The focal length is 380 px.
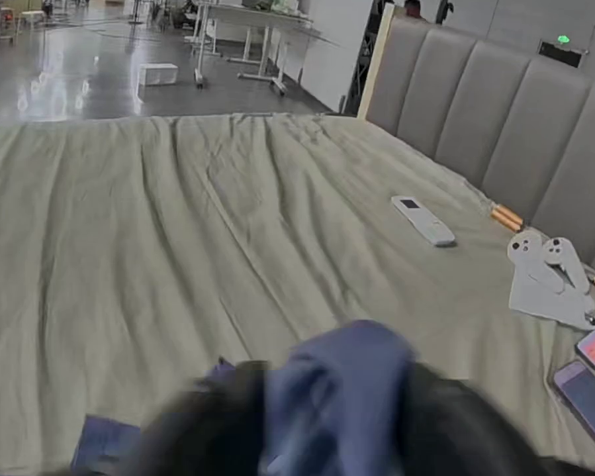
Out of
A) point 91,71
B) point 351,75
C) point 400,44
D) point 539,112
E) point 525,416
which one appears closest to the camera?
point 525,416

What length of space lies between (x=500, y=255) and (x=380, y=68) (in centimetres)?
71.7

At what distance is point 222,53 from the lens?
4548 millimetres

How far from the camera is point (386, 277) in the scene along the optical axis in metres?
0.50

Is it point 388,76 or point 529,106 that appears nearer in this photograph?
point 529,106

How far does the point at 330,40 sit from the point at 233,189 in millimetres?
2748

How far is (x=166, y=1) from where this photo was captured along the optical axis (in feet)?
18.05

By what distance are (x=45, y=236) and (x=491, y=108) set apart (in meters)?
0.89

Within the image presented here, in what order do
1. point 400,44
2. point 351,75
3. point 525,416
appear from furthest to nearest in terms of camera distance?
point 351,75
point 400,44
point 525,416

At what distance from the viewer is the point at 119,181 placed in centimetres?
57.8

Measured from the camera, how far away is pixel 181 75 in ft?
10.93

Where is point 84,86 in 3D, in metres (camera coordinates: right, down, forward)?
(-1.813, -1.213, 2.678)

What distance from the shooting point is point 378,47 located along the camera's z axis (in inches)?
41.06

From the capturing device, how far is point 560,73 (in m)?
0.59

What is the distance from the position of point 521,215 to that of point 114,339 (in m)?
0.79

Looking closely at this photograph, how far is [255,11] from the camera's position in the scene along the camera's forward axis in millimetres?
2843

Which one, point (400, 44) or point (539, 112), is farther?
point (400, 44)

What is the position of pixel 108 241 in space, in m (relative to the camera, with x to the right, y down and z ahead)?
(-0.244, 0.009, 0.452)

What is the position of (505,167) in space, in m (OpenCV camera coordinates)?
(0.465, -0.151, 0.746)

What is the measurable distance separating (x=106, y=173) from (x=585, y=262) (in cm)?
91.6

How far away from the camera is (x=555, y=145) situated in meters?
0.63

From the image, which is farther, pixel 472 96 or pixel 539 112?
pixel 472 96

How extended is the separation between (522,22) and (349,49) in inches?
227.82
